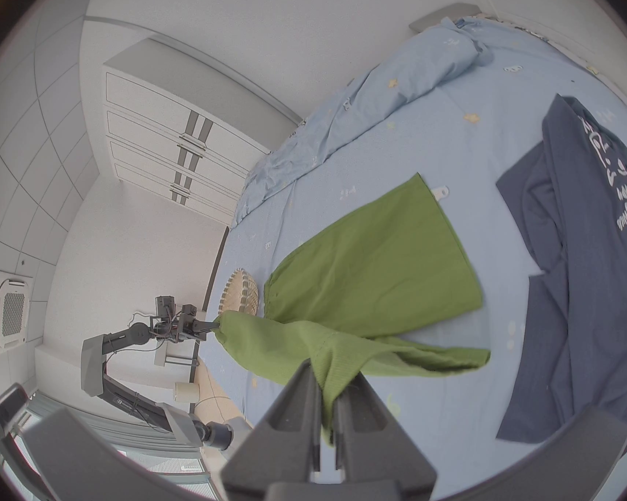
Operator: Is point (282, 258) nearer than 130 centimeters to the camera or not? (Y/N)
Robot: Y.
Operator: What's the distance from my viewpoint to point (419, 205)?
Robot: 30.4 centimeters.
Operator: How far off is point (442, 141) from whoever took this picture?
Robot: 30.8 centimeters.
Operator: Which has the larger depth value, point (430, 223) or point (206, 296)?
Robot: Point (206, 296).
